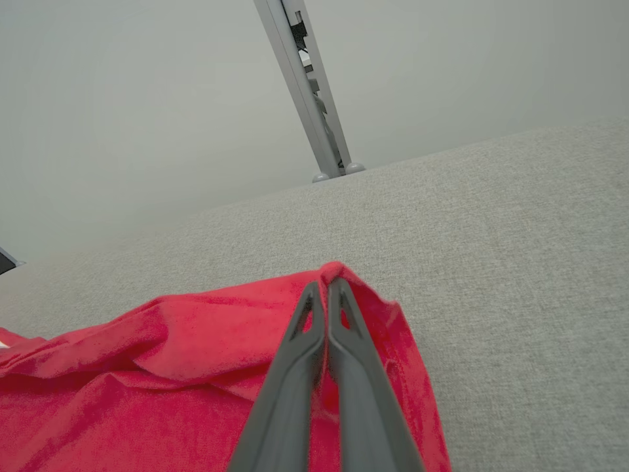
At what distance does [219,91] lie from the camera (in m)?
0.595

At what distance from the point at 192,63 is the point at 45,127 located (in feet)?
1.195

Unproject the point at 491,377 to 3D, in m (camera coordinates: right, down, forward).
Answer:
(0.082, 0.066, 0.143)

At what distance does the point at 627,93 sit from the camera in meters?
0.503

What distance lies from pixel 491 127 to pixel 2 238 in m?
1.247

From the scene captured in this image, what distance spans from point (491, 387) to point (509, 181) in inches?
6.91

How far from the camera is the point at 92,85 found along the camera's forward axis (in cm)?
61.2

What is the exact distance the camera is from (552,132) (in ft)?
1.005

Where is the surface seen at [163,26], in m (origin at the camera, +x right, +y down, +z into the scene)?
(-0.242, -0.335, 0.542)

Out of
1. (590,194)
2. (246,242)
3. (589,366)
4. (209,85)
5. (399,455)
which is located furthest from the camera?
(209,85)

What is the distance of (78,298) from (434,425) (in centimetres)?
36.4

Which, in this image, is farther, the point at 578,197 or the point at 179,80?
the point at 179,80

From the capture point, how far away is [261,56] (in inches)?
21.79

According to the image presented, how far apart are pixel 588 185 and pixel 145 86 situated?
668mm

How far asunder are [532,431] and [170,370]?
17.7cm

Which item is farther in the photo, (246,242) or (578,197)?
(246,242)

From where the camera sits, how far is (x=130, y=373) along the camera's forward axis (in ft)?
0.643

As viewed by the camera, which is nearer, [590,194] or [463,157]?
[590,194]

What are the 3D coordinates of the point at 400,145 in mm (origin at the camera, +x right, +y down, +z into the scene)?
(161, -169, 621)

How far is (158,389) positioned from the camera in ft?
0.617

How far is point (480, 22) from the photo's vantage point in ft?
1.588

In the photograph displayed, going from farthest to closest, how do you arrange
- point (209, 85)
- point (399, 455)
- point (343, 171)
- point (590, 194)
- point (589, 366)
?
point (343, 171) > point (209, 85) > point (590, 194) > point (589, 366) > point (399, 455)

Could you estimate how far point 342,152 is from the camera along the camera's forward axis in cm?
64.8
